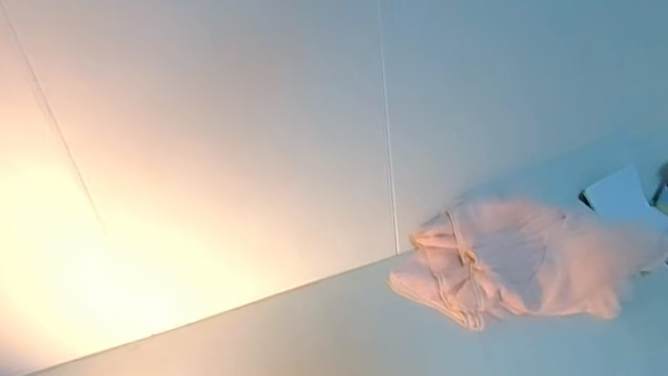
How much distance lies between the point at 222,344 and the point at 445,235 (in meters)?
0.377

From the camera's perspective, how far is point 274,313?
0.856m

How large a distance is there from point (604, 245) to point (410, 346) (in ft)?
1.096

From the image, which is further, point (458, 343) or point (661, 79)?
point (661, 79)

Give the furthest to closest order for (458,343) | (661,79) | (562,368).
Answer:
(661,79) > (458,343) > (562,368)

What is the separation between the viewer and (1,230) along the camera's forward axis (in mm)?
1061

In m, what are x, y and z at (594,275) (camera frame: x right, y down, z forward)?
(0.381, 0.129, 0.711)

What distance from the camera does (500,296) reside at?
725mm

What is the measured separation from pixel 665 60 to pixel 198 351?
3.159ft

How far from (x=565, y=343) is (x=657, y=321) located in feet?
0.528

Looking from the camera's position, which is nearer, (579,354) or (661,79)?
(579,354)

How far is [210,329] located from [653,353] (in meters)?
0.638

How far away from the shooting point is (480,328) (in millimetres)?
725

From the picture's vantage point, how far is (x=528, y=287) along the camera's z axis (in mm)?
730

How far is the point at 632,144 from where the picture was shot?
3.127 feet

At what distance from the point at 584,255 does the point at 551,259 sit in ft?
0.160

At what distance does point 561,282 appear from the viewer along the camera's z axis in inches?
28.48

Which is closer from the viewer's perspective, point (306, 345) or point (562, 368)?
point (562, 368)

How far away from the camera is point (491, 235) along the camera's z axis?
80.2cm

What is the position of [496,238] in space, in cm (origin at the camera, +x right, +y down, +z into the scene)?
(26.0, 8.1, 79.7)

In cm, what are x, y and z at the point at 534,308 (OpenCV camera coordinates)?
(29.7, 17.8, 72.8)

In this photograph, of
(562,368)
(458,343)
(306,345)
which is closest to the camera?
(562,368)

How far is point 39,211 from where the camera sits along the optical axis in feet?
3.544
